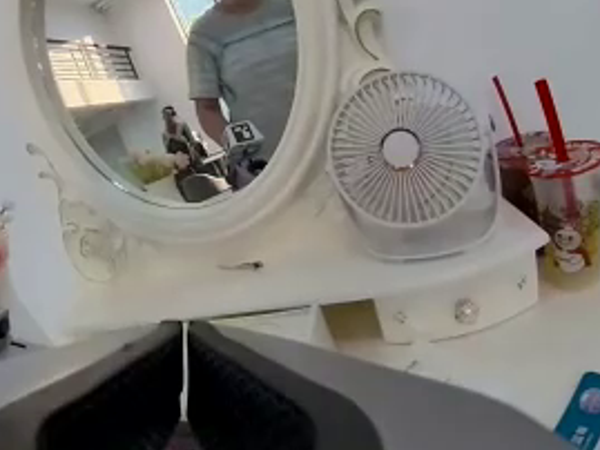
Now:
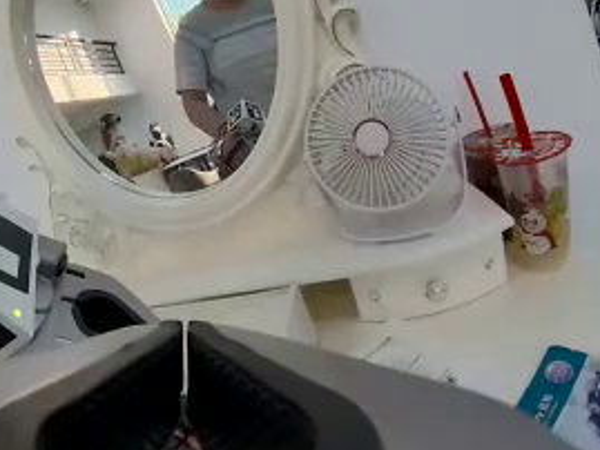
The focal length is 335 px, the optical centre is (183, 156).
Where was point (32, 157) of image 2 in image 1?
[42, 163]
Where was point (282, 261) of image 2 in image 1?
[301, 279]
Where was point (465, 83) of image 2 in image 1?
[494, 88]
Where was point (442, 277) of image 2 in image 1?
[472, 297]
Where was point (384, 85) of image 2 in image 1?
[413, 92]
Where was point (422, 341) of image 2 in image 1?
[450, 366]
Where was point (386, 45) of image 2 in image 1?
[412, 49]
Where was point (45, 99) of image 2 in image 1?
[56, 104]
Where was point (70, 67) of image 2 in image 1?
[84, 72]
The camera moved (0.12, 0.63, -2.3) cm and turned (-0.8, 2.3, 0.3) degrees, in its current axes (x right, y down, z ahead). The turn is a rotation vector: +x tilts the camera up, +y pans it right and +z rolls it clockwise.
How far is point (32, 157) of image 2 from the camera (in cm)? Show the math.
Same point in image 1: (42, 163)
Lens distortion: too large to triangulate
Depth by eye ≈ 63.0 cm
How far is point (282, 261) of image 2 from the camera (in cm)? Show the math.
Same point in image 1: (301, 279)
Lens distortion: too large to triangulate
Depth by eye ≈ 40.5 cm
